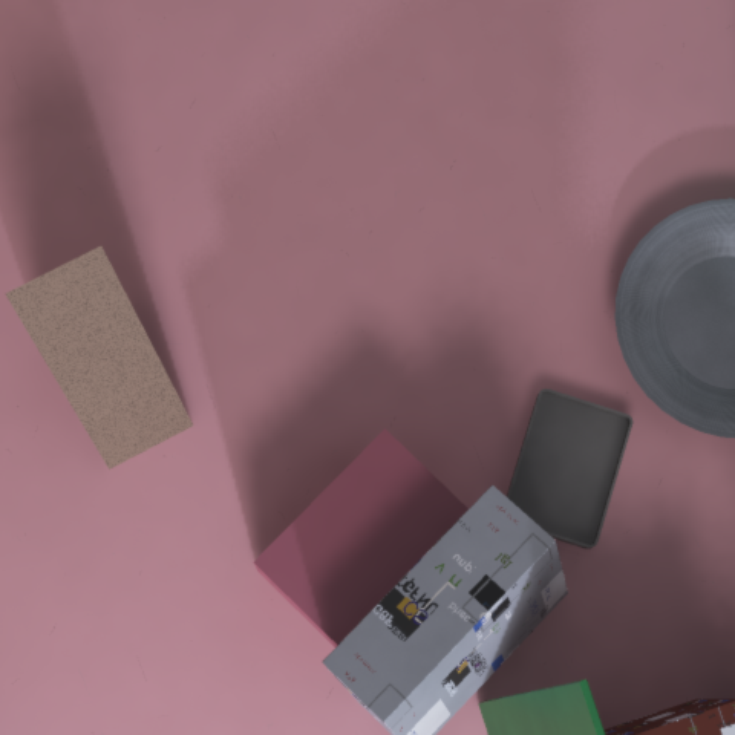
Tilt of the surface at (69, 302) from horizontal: 58 deg
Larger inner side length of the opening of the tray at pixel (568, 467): 3.2 inches
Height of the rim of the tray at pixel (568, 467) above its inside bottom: 0.3 inches
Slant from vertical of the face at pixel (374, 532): 90 deg
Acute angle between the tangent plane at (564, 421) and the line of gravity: 90 deg
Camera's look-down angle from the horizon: 79 deg
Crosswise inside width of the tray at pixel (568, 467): 2.2 inches
